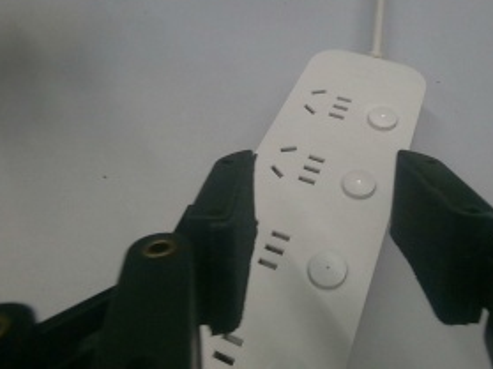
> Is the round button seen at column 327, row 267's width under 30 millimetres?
yes
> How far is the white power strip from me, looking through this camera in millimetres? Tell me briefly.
It's about 193 millimetres away.
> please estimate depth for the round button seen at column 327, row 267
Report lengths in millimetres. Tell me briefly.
Roughly 147 millimetres from the viewpoint.
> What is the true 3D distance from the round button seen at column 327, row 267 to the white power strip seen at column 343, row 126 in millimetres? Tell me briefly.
My estimate is 75 millimetres.
